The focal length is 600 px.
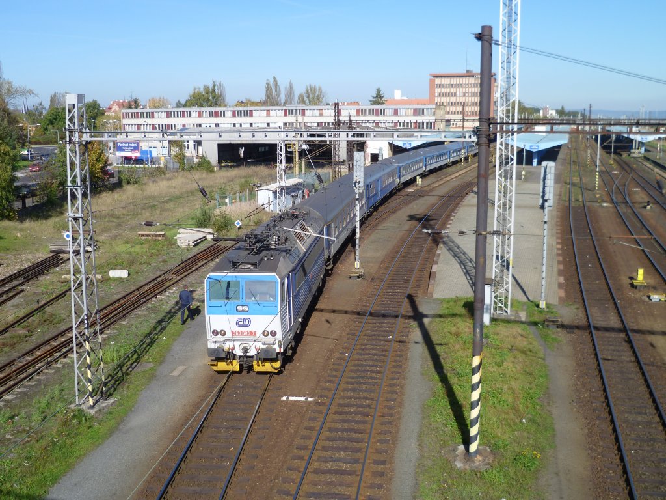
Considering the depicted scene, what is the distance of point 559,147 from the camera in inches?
3068

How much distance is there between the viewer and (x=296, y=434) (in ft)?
38.6

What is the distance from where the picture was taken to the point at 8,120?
50.3 meters

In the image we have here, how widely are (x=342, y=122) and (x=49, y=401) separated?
3604 centimetres

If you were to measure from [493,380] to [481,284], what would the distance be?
3.74m

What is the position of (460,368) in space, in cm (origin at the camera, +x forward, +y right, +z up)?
(1453, 310, -288)

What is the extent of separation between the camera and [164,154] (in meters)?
73.6

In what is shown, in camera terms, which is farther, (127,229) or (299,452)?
(127,229)

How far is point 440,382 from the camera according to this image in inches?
547

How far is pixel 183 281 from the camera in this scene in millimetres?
23594

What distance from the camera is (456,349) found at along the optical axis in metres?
15.5

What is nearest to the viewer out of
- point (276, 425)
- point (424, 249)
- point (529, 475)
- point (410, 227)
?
point (529, 475)

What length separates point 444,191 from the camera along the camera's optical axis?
45125 millimetres

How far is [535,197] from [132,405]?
3361cm

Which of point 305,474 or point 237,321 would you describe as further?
point 237,321

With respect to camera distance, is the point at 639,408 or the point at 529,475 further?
the point at 639,408

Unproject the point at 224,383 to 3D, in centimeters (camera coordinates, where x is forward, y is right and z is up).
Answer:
(1383, -253, -310)

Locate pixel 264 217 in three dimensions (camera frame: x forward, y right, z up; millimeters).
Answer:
(35812, -4124, 1935)

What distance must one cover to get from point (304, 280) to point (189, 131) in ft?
16.4

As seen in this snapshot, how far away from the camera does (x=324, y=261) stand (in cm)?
2064

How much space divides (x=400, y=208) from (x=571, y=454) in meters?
27.6

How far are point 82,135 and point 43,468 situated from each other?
6609mm

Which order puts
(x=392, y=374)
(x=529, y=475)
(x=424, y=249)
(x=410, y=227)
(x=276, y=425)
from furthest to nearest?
(x=410, y=227) → (x=424, y=249) → (x=392, y=374) → (x=276, y=425) → (x=529, y=475)
